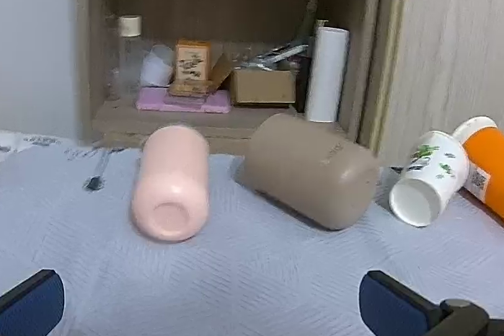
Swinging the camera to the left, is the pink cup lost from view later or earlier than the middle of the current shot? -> later
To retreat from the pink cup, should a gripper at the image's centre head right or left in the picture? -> right
